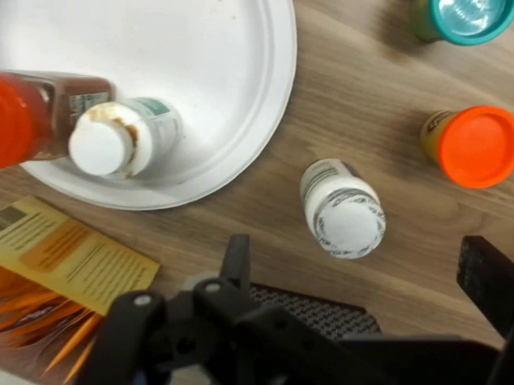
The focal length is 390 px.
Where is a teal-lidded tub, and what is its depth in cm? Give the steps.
Pixel: (467, 22)
Endpoints: (414, 23), (511, 23)
Size in the image = 511 - 414 = 97 px
Actual size ~ 5.7 cm
Distance from the camera = focal length * actual size / size in the image = 390 * 5.7 / 97 = 22.9 cm
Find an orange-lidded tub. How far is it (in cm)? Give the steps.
Pixel: (473, 147)
Endpoints: (467, 108), (479, 188)
Size in the image = sqrt((479 - 467)**2 + (188 - 108)**2) = 81 px
Actual size ~ 5.0 cm
Distance from the camera = focal length * actual size / size in the image = 390 * 5.0 / 81 = 24.1 cm
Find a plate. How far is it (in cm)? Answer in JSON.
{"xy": [216, 86], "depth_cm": 27.8}
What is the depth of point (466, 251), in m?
0.155
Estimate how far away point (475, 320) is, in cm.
34.2
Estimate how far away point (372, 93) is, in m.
0.284
